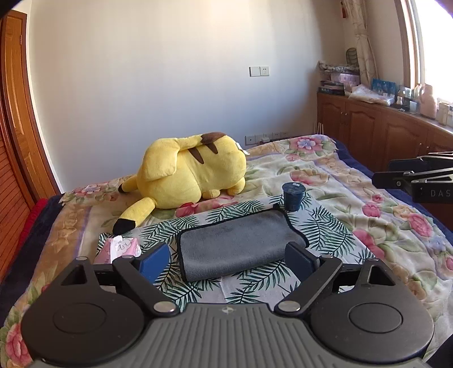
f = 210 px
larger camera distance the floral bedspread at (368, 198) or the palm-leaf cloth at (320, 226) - The floral bedspread
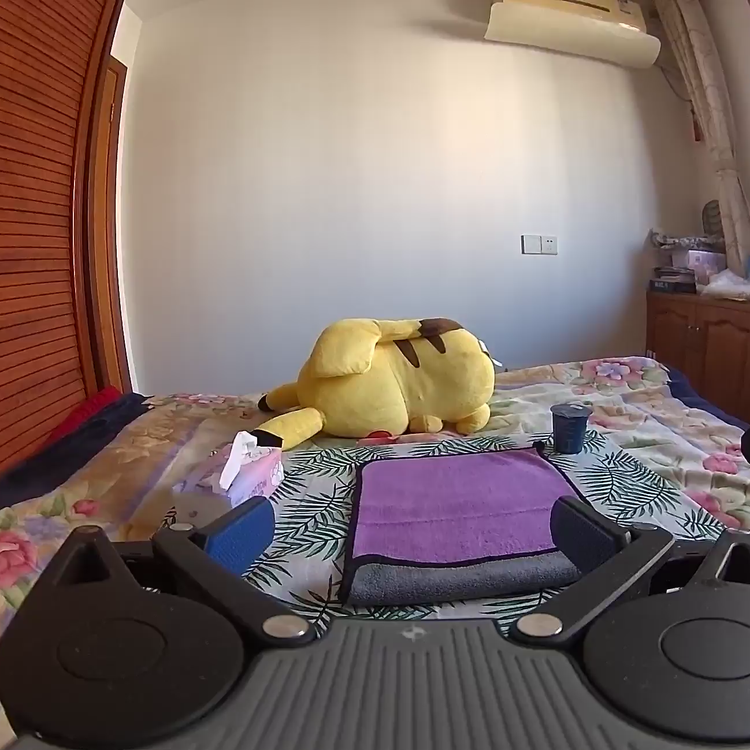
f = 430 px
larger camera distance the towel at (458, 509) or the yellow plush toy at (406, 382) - The yellow plush toy
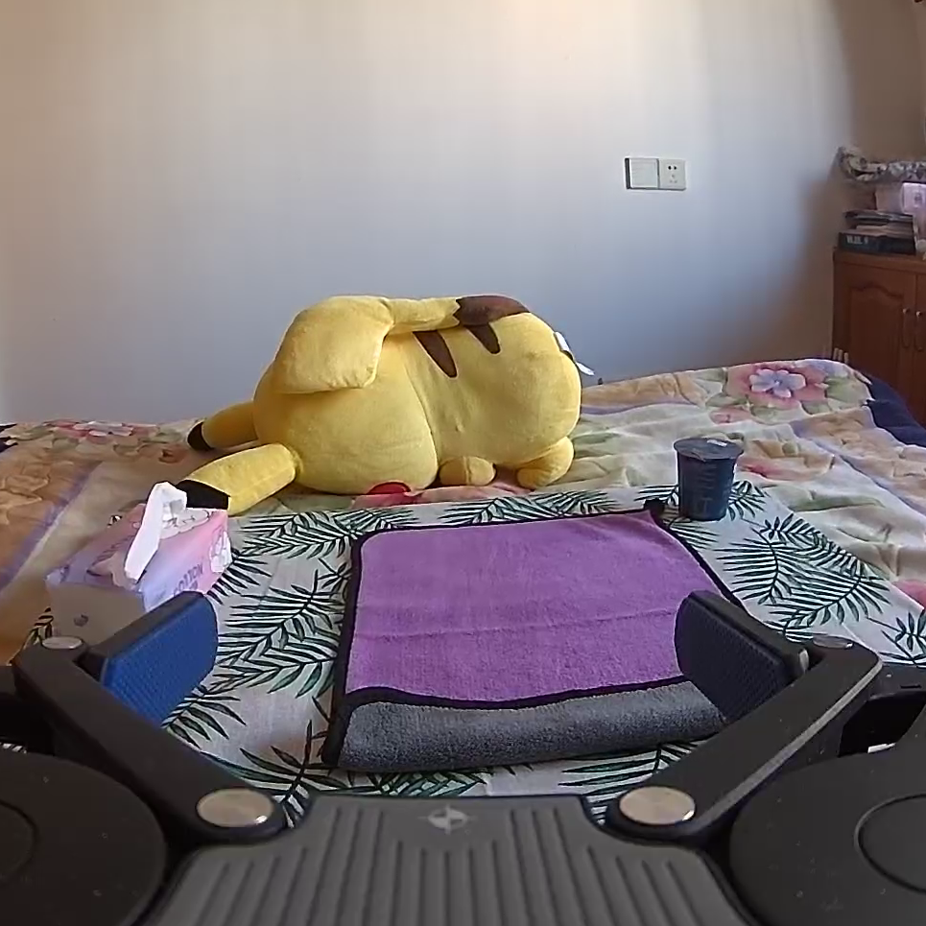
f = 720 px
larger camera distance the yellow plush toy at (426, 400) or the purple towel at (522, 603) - The yellow plush toy
